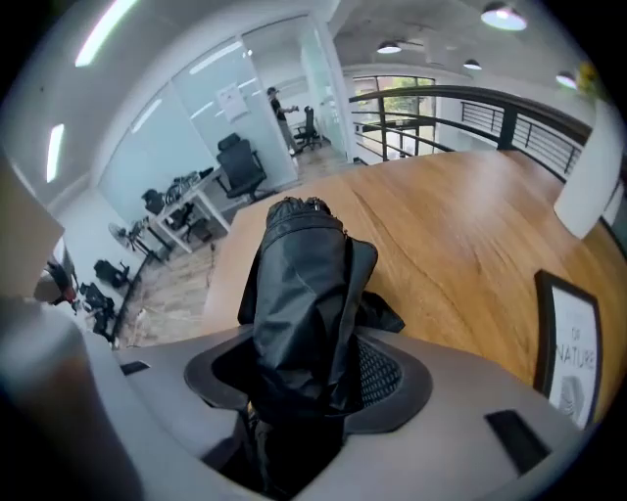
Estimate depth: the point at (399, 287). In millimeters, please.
Depth: 130 millimeters.

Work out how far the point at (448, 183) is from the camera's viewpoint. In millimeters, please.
Approximately 194 millimeters.

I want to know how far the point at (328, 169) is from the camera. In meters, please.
About 2.183 meters.

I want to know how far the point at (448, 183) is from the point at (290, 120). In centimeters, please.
Estimated: 480.3 centimeters.

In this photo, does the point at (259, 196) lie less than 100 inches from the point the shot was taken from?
yes

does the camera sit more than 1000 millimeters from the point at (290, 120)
yes

